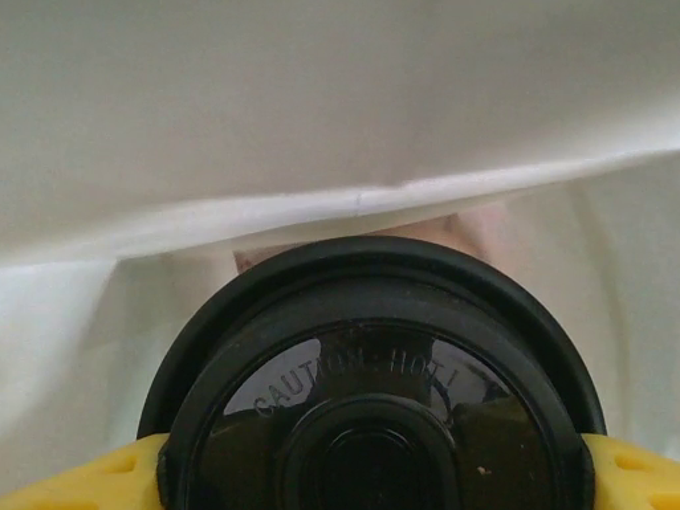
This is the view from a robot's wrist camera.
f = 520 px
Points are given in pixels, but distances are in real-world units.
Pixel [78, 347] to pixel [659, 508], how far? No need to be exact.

Approximately 10 inches

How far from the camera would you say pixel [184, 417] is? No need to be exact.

Approximately 3 inches

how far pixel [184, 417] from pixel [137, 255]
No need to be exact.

Approximately 8 inches

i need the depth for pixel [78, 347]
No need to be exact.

Approximately 10 inches

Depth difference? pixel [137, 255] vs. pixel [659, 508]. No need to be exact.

Approximately 8 inches

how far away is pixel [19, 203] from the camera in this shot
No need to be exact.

Approximately 10 inches

